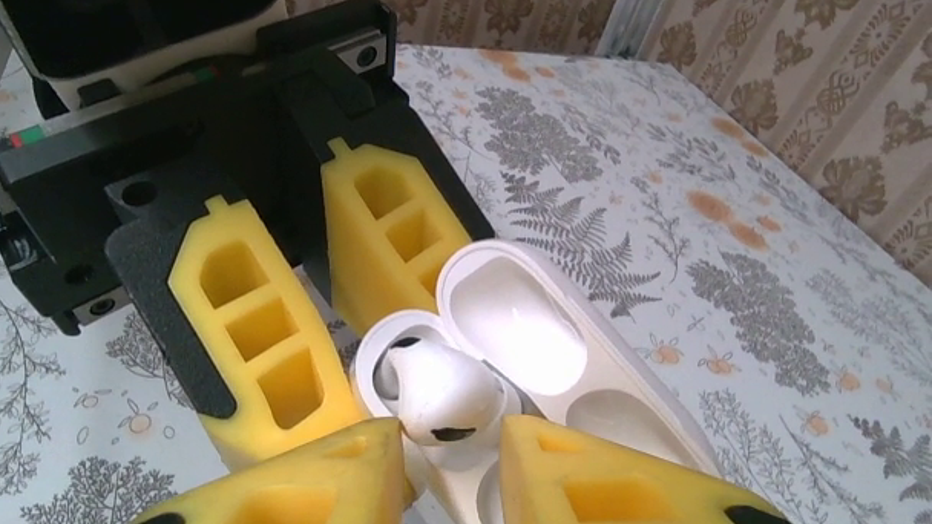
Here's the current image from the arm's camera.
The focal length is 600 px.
Move the end effector until it points at the earbud located at [434, 394] — how far in each direction, sideways and vertical? Measure in cm. Answer: Approximately 0.3 cm to the left and 0.9 cm up.
